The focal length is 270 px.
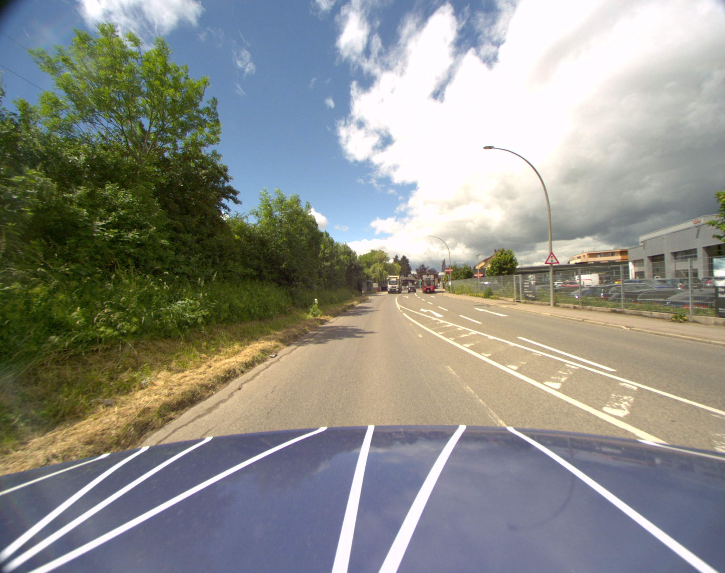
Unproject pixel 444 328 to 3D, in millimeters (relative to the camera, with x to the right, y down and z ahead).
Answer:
(3200, 1609, 10313)

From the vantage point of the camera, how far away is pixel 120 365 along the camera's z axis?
467 centimetres

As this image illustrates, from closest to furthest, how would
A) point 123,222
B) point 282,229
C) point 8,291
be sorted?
point 8,291 → point 123,222 → point 282,229

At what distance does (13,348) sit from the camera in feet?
11.7

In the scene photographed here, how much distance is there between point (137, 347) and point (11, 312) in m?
1.69

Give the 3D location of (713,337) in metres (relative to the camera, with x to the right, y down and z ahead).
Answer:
(9.53, 1.39, 6.95)

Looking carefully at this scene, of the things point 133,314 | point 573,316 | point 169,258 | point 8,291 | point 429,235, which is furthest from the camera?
point 429,235

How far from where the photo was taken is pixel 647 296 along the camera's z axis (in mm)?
9934

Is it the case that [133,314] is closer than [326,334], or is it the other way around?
[133,314]

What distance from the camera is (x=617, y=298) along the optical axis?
1137cm

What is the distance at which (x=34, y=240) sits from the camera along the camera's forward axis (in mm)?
5299

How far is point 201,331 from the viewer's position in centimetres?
701

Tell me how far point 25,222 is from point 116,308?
1.83 meters

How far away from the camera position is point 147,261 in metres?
6.93

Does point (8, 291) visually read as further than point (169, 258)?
No

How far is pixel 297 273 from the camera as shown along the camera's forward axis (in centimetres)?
1523

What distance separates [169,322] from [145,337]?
55cm

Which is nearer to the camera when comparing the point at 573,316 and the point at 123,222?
the point at 123,222

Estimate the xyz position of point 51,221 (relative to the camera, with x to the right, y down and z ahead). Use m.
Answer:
(-5.72, -1.19, 5.22)

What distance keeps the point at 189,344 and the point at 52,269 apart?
2.55 meters

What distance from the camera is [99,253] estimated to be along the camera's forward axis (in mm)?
5932

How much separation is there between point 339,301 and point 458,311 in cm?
1150

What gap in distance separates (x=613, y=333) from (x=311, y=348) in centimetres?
951
